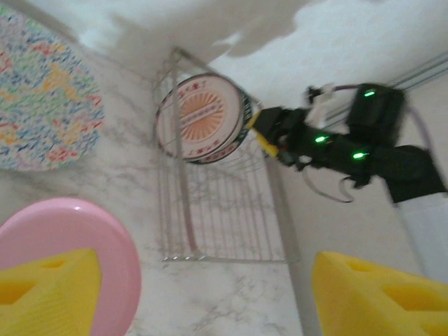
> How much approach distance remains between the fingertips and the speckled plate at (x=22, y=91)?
That'd be 33.9cm.
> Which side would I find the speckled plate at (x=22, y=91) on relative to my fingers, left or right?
Left, no doubt.
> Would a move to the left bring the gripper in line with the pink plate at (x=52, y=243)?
yes
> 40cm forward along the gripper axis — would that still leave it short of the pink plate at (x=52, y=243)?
no
